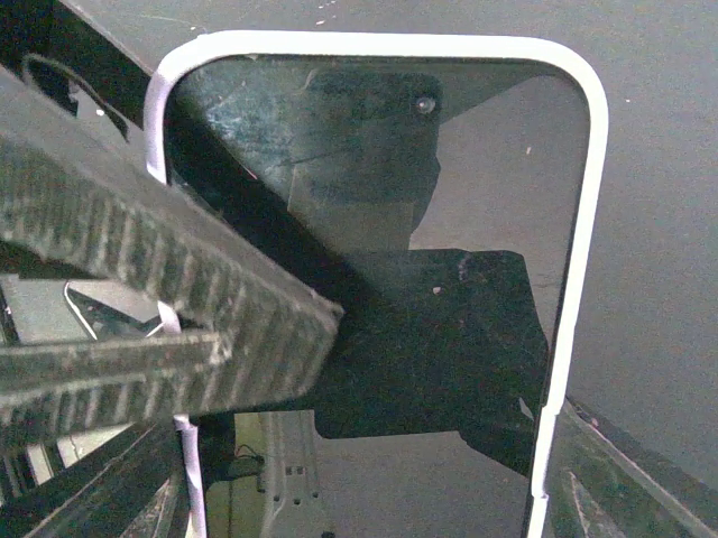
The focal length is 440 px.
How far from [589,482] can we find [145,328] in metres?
0.261

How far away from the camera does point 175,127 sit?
7.2cm

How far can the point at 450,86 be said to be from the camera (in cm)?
7.0

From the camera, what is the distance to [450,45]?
67 mm

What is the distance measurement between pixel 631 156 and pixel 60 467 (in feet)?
1.373

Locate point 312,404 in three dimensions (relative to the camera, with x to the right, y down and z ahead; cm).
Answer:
(-0.9, 2.8, 9.1)

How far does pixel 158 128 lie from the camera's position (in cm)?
7.1

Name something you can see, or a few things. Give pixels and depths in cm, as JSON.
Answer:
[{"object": "white-rimmed phone case", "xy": [586, 224], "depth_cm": 7.7}]

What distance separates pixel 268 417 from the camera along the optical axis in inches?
3.56

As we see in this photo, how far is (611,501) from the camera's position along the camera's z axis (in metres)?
0.069

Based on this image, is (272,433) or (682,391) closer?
(272,433)

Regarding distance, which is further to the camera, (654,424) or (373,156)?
(654,424)

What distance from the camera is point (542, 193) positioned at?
2.97 inches

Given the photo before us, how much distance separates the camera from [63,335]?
11.09 inches

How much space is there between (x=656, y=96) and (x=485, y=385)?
346 millimetres

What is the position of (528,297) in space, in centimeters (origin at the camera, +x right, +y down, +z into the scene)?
(3.3, 0.5, 8.4)

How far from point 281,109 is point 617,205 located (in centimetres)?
29.2
